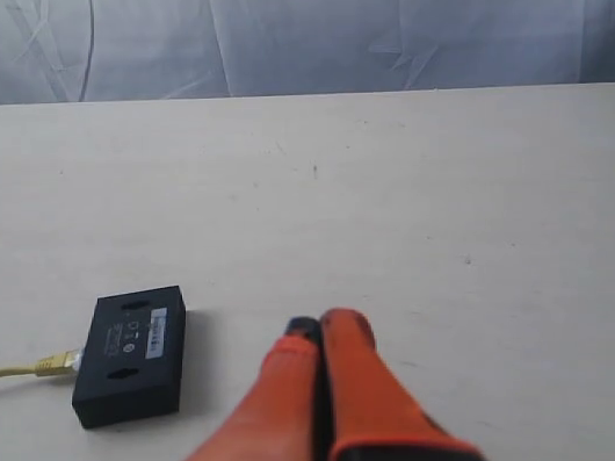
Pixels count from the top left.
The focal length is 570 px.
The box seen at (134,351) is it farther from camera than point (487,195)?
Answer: No.
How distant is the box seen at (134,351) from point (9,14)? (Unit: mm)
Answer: 647 millimetres.
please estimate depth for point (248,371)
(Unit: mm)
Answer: 341 millimetres.
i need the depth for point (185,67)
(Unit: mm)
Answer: 790 millimetres.
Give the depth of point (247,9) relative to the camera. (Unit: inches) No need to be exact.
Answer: 29 inches.
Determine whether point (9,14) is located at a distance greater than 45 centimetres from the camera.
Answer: Yes.
